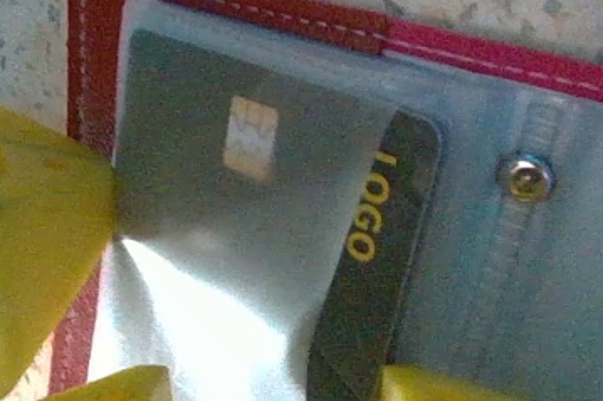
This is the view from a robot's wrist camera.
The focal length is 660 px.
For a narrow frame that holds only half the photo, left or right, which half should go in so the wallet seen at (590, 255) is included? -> right
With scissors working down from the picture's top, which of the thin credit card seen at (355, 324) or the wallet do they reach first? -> the wallet
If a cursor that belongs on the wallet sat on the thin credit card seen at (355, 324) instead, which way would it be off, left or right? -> left
